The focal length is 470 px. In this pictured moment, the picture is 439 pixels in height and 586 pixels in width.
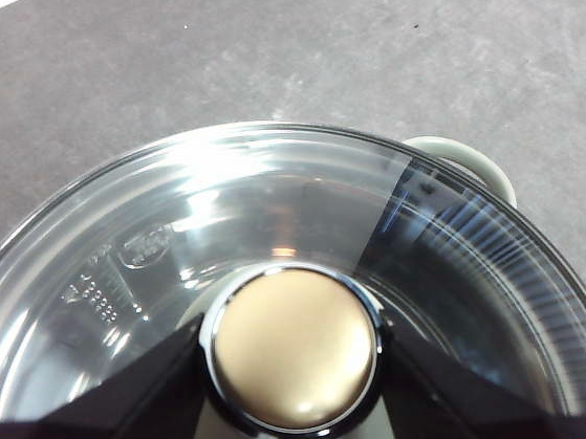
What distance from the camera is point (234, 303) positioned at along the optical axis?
0.358ft

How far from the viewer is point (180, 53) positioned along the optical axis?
439 millimetres

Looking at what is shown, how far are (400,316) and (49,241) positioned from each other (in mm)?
174

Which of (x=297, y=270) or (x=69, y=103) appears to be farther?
(x=69, y=103)

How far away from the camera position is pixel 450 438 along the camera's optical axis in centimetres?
7.9

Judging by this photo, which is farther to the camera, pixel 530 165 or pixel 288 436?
pixel 530 165

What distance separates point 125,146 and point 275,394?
1.062 ft

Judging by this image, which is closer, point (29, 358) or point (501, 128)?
point (29, 358)

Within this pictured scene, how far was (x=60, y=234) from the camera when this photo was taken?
19.1 cm

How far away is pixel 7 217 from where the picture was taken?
0.34m

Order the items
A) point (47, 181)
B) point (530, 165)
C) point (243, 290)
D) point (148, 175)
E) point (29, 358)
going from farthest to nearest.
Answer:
point (530, 165)
point (47, 181)
point (148, 175)
point (29, 358)
point (243, 290)

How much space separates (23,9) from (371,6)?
338 millimetres

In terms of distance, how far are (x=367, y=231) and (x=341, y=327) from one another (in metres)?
0.13

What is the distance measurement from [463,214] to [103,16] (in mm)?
405

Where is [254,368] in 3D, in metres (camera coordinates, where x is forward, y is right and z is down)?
(0.101, -0.008, 0.032)

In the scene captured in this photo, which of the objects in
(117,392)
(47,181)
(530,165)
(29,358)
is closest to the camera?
(117,392)

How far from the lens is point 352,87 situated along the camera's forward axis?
0.43 metres

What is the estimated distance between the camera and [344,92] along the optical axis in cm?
42.6

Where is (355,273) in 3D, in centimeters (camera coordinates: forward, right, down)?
(25.8, 3.4, 3.0)

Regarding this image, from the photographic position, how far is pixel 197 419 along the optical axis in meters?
0.11

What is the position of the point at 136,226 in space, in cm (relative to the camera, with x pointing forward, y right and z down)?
(21.3, -7.0, 0.3)

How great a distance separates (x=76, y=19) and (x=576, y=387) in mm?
486

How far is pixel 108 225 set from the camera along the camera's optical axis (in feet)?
0.67
